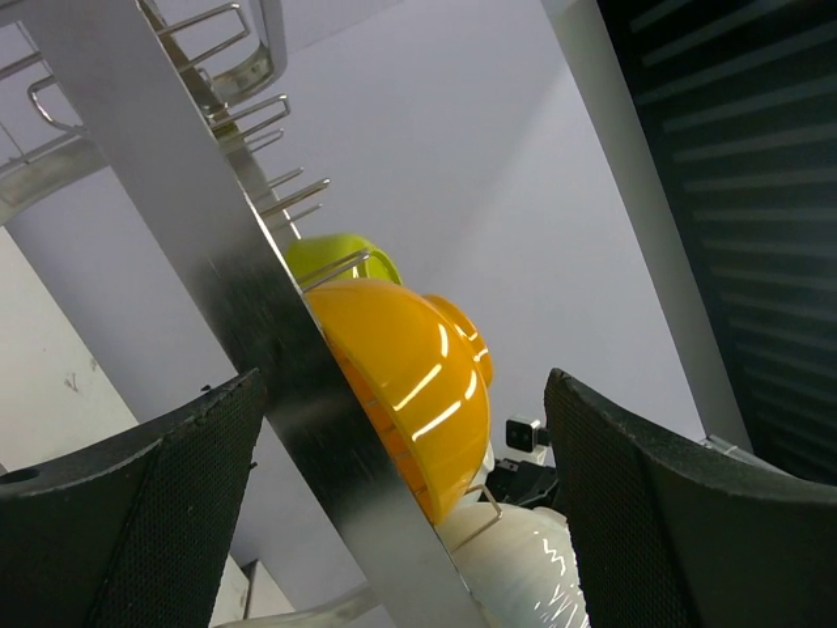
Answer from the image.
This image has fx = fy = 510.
What is the remaining forward travel for the fingers to reach the orange-yellow bowl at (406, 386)? (in m) A rough figure will do. Close to 0.02 m.
